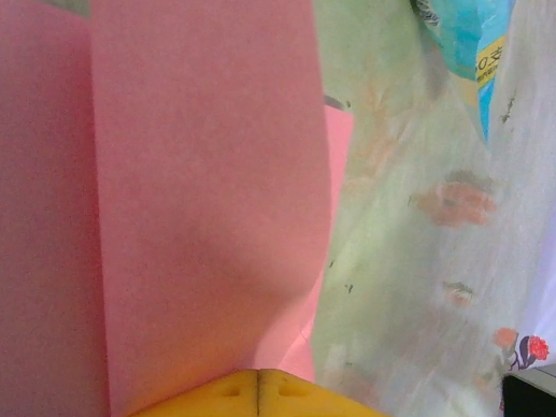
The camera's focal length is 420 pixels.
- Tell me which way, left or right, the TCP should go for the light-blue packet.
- right
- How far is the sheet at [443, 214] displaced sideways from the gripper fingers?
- 3.2 inches to the right
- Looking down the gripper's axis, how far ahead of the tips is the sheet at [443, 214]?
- 3.9 inches
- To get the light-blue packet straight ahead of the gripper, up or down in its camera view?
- up
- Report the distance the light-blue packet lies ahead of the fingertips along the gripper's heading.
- 2.1 inches
